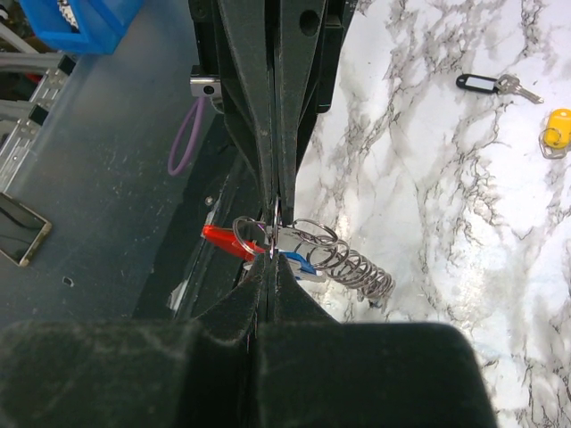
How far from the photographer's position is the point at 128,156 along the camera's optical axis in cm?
55.1

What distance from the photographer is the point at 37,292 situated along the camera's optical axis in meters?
0.514

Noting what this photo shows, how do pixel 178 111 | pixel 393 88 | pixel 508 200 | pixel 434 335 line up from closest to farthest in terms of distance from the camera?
pixel 434 335
pixel 508 200
pixel 393 88
pixel 178 111

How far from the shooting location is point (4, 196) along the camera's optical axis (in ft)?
1.983

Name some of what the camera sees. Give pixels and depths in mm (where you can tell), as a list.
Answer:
- dark oblong tag (481, 84): 400 mm
- yellow tag (558, 124)
- small blue oblong tag (299, 263)

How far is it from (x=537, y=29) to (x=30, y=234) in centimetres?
75.7

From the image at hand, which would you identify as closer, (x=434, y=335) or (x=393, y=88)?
(x=434, y=335)

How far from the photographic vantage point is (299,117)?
0.144 m

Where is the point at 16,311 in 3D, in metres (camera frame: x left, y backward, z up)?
(0.404, -0.514, -0.142)

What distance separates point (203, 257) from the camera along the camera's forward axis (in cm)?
44.2

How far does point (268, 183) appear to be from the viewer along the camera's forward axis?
5.72 inches

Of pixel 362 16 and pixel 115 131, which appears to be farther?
pixel 115 131

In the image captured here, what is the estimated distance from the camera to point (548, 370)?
11.64 inches

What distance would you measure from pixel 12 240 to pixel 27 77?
1.262ft

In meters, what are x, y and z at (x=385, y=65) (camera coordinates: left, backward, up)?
(-0.128, -0.457, 0.197)

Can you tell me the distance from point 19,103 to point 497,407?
872mm

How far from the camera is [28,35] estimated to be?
5.302ft

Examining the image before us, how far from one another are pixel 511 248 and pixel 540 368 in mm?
107
